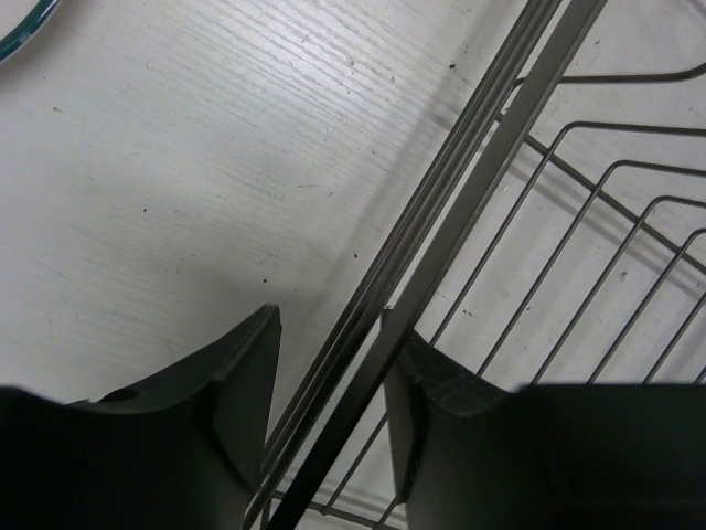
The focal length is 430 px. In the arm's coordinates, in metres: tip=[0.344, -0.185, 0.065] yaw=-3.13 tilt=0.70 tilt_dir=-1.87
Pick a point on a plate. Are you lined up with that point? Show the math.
Plate: at (23, 17)
Spot straight below the gripper: (329, 317)
Gap right in the image ≈ -0.100 m
Gap up in the image ≈ 0.103 m
Image right, in the arm's axes = (cos(yaw), sin(yaw)) = (cos(-3.13), sin(-3.13)) = (-1.000, -0.012)
Image up, in the arm's axes = (-sin(yaw), cos(yaw)) = (0.012, -1.000)
Move = gap right × image right + gap up × image up = -0.100 × (-1.000, -0.012) + 0.103 × (0.012, -1.000) = (0.101, -0.102) m
Target = tip + move = (0.344, -0.185) + (0.101, -0.102) = (0.445, -0.287) m
Length of the move = √(0.101² + (-0.102)²) = 0.144 m
Lined up (within 0.02 m)? 0.144 ≥ 0.02, so no
